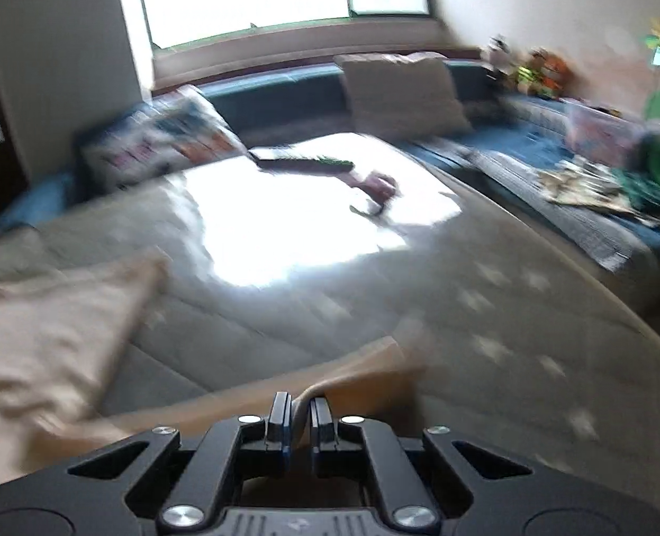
Of the two, point [29, 137] and point [421, 46], the one nearest the camera is point [29, 137].
Of point [95, 23] and point [112, 451], the shallower in depth is point [112, 451].
Point [118, 17] lies at roughly 1.45 m from the camera.
